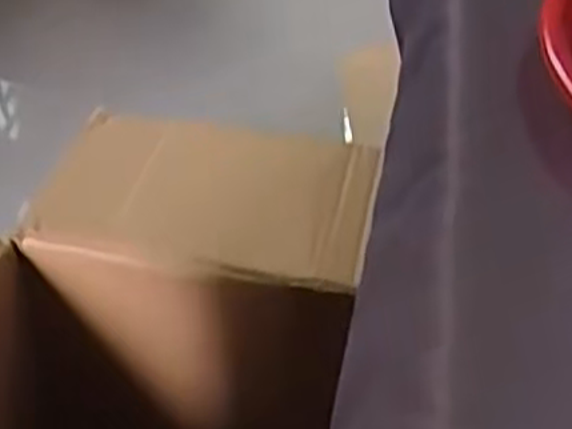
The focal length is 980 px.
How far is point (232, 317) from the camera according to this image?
738 millimetres

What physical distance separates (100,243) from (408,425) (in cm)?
39.7

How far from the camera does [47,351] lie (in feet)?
2.628

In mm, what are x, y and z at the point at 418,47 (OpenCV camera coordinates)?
(78, -100, 583)

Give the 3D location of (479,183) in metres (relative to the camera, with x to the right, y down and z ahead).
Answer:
(0.087, -0.014, 0.447)

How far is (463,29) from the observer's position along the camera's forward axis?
1.817 feet

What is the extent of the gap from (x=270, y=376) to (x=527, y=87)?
35.7 centimetres

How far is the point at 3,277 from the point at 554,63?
45.5 cm

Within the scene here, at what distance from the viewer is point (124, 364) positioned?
797 millimetres

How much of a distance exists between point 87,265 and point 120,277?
27mm

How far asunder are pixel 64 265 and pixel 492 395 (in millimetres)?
443

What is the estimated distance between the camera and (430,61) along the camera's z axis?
0.558 m

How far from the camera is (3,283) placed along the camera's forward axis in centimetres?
75.8

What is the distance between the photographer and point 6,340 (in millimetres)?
797

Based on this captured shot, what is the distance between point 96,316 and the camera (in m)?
0.761

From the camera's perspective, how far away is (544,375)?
0.364 metres

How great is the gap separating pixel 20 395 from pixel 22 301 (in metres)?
0.106

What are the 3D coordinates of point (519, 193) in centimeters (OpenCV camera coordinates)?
(10.2, -0.9, 43.6)
